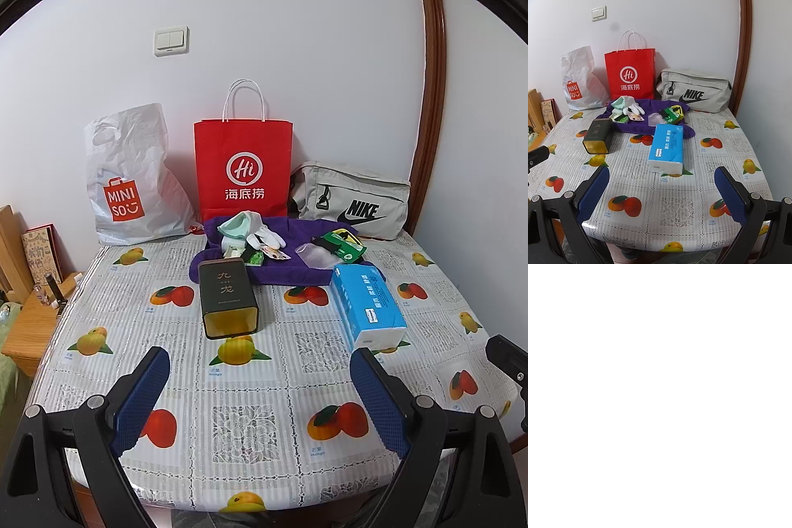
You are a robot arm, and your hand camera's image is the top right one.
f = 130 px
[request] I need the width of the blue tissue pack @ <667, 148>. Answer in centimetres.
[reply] It's about 8.7 cm across.
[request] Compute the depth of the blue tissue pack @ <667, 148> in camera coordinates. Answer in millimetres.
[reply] About 354 mm from the camera.
